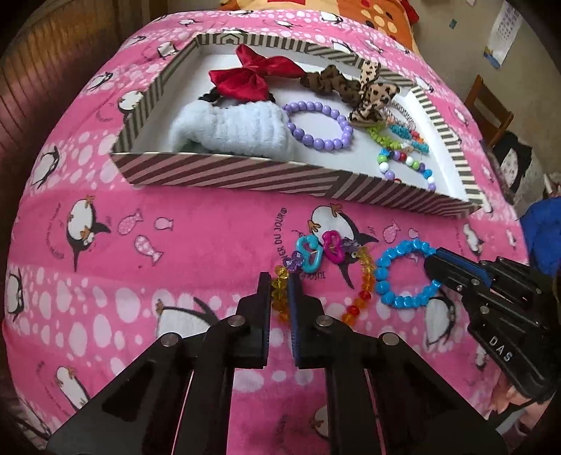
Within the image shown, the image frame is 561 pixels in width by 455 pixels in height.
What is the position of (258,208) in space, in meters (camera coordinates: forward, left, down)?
(0.143, 0.012, -0.014)

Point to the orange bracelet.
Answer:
[361,298]

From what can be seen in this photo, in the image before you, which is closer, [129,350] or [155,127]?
[129,350]

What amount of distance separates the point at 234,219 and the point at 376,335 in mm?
125

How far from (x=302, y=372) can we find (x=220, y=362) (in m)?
0.079

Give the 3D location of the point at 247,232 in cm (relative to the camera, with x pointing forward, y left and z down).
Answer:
(13.6, 1.9, 0.2)

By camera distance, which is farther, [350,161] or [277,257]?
[350,161]

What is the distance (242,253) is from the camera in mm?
130

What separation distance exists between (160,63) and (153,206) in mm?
230

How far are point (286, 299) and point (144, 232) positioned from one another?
3.95 inches

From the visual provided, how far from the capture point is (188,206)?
135 mm

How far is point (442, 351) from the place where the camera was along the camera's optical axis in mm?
124

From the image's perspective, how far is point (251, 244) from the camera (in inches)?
5.24

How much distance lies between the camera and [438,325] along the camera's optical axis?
0.436ft

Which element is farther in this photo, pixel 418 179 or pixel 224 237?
pixel 418 179

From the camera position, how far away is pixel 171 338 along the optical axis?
61mm

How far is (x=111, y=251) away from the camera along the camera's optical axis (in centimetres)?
11.3

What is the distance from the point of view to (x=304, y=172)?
0.121 m
